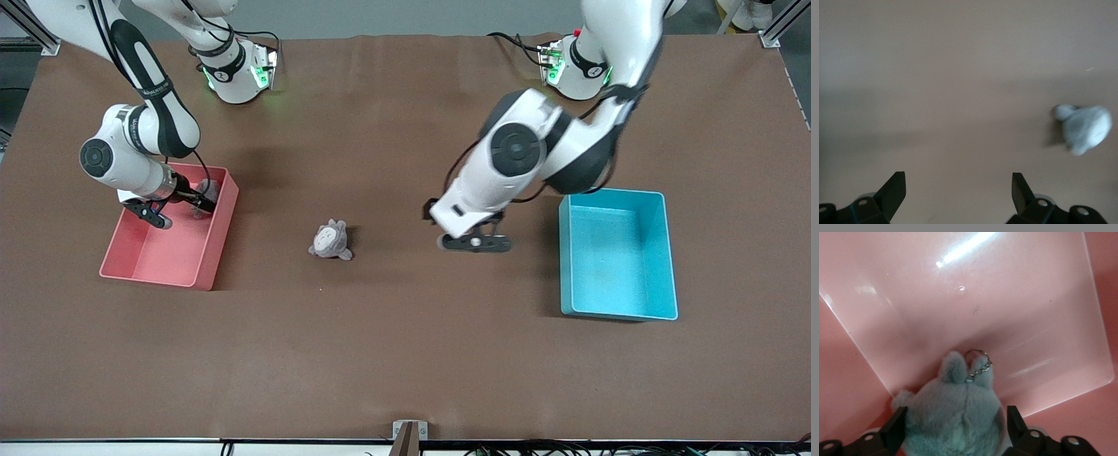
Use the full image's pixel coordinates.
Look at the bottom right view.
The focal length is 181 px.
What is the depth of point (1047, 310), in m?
0.16
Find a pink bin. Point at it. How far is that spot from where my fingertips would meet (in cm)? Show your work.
Where the fingertips would meet: at (957, 410), depth ~ 16.4 cm
Pink bin: at (982, 302), depth ~ 15.9 cm
Forward = object depth - fingertip depth = 15.9 - 16.4 = -0.5 cm
Right of the fingertips ~ 2.2 cm
Down from the fingertips ~ -9.7 cm
Distance = sqrt(forward**2 + right**2 + down**2) = sqrt((-0.5)**2 + 2.2**2 + (-9.7)**2) = 10.0 cm
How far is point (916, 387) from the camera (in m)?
0.18
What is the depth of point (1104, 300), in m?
0.15
